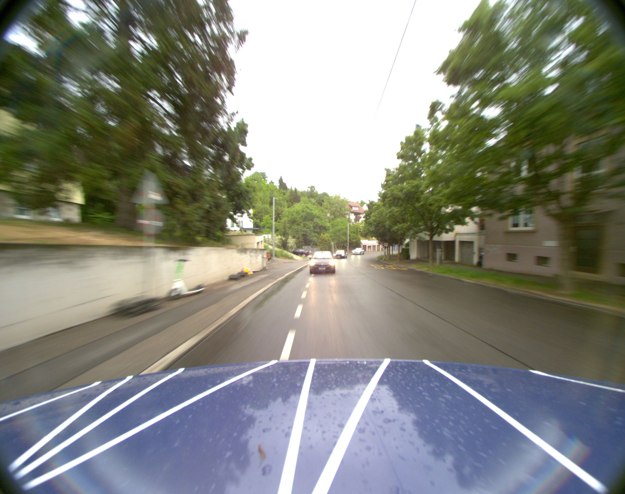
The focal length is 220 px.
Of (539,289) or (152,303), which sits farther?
(539,289)

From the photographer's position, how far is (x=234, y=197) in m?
13.6

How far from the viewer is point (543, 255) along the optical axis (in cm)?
1156

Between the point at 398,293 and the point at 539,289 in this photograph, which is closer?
the point at 398,293

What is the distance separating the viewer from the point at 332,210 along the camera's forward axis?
259 ft

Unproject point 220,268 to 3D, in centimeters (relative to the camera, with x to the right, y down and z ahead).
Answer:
(-416, 83, 980)

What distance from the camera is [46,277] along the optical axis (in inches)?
142

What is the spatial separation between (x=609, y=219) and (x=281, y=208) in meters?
68.5

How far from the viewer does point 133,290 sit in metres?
5.29

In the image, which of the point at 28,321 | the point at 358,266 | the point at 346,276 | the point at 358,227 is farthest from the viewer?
the point at 358,227

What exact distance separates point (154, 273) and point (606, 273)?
16742 millimetres

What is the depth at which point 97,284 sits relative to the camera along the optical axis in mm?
4431

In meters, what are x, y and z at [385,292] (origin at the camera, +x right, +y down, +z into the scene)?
(2.63, 1.58, 8.03)

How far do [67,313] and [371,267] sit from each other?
17876 mm

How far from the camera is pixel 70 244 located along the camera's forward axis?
18.1 ft

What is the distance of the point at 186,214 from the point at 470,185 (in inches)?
505

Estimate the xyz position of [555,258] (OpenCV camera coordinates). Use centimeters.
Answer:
(1213, 47, 1103)

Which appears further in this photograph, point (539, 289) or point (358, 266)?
point (358, 266)

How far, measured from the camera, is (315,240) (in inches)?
1953

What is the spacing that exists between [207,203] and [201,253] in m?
1.87

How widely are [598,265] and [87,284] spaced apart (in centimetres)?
1749

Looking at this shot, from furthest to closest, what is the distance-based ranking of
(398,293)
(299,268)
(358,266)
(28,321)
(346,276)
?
1. (358,266)
2. (299,268)
3. (346,276)
4. (398,293)
5. (28,321)

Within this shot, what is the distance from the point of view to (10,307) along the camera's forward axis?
3157 millimetres
